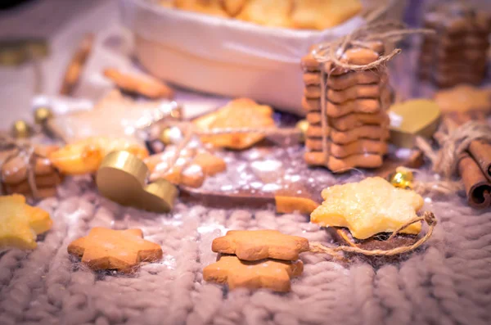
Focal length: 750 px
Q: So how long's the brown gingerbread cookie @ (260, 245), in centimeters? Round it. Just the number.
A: 5
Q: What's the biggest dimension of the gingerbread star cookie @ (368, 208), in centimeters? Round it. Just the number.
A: 6
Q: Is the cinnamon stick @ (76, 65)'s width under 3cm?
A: yes
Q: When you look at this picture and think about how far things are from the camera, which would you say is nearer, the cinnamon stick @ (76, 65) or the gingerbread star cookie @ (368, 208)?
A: gingerbread star cookie
